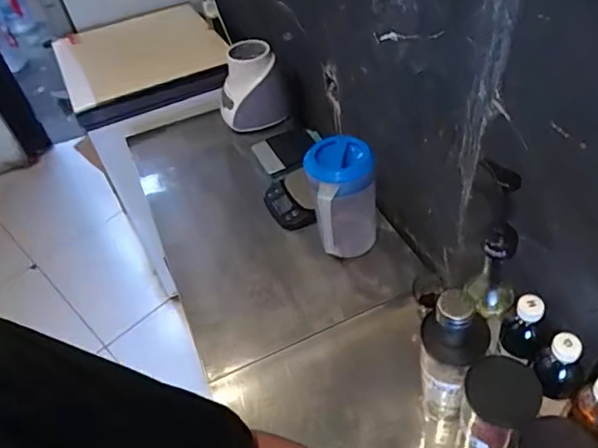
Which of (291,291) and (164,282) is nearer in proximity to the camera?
(291,291)

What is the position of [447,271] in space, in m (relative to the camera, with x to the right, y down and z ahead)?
(0.264, 0.085, 0.905)

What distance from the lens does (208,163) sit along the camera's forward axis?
1537 millimetres

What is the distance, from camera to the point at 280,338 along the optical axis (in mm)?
941

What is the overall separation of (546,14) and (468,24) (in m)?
0.126

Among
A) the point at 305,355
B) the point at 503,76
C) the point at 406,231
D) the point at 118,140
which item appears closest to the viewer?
the point at 503,76

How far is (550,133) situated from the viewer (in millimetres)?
578

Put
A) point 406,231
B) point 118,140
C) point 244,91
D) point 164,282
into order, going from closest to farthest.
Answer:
point 406,231, point 244,91, point 118,140, point 164,282

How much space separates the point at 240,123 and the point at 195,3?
2.296 ft

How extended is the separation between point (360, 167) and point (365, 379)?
0.370m

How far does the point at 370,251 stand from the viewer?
1.058 m

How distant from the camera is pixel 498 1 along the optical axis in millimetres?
556

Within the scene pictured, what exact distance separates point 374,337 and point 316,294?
0.137 metres

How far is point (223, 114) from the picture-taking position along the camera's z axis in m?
1.375

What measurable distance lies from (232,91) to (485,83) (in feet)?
2.890

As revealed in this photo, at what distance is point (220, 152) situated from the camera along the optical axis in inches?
58.73

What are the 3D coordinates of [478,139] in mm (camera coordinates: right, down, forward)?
(241, -113, 677)

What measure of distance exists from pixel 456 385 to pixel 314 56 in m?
0.790

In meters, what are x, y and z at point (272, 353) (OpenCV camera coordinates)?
(-0.046, 0.232, 0.928)

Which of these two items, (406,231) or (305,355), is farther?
(406,231)

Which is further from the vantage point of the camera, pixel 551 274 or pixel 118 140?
pixel 118 140

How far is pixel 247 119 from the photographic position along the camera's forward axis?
4.519ft

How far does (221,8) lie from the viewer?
2044mm
